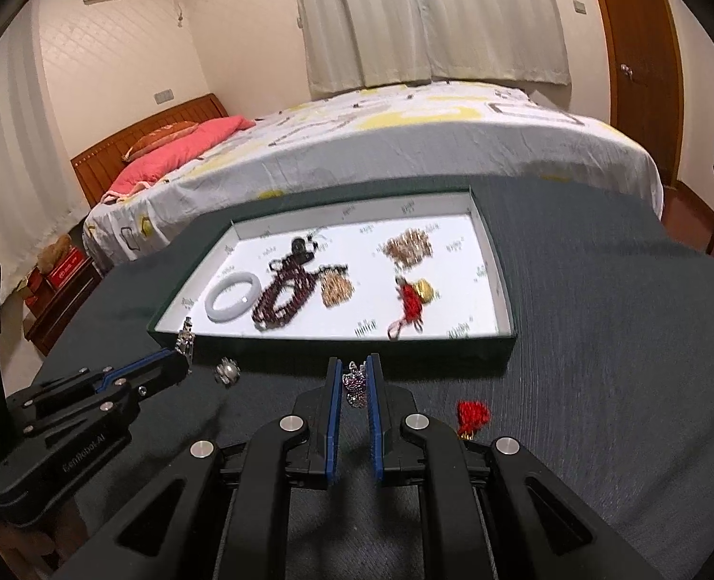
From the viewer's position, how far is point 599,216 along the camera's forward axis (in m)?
0.283

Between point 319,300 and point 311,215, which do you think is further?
point 311,215

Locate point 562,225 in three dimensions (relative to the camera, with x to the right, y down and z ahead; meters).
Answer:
(0.245, -0.078, 0.281)

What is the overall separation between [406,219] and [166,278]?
1.208 feet

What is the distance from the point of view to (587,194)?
33.4 centimetres

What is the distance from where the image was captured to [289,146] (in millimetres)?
564

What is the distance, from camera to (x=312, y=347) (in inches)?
7.59

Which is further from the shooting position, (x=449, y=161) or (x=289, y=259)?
(x=449, y=161)

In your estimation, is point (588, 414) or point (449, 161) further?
point (449, 161)

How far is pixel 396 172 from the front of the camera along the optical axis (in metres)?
0.500

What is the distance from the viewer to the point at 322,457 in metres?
0.065

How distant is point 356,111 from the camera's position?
31.84 inches

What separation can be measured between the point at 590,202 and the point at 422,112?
40.2cm

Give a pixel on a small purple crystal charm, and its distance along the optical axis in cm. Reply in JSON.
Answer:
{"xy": [355, 387], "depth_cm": 12.1}

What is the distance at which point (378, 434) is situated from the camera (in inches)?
2.83

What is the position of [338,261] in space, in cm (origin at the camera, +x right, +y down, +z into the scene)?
(-1.9, -3.0, 30.8)

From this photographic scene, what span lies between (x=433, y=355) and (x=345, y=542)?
12.8cm

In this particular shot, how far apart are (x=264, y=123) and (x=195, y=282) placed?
1.481 meters
